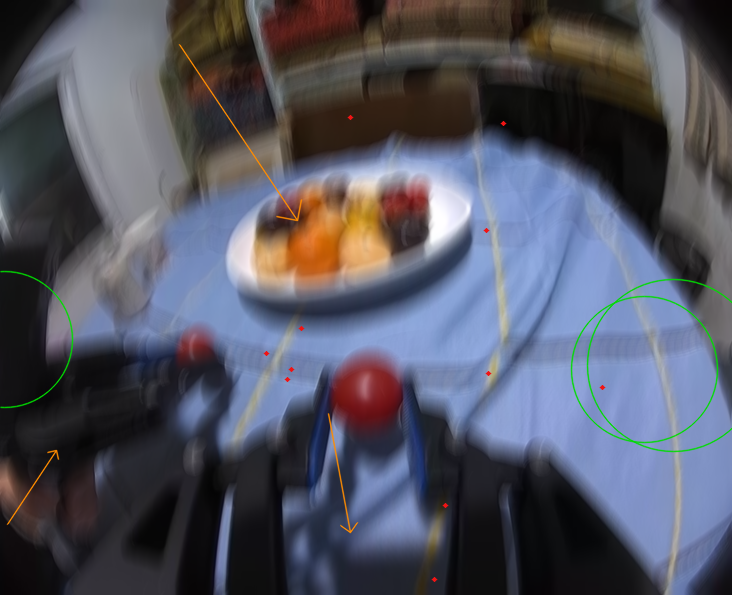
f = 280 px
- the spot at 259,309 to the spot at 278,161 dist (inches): 48.0
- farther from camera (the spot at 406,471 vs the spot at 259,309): spot at 259,309
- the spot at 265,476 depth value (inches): 2.4
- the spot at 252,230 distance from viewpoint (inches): 12.2
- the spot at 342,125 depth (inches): 41.9
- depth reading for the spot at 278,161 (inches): 46.1
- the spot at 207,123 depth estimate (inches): 46.7
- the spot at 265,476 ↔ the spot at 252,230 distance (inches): 12.1
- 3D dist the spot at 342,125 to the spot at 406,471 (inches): 52.0
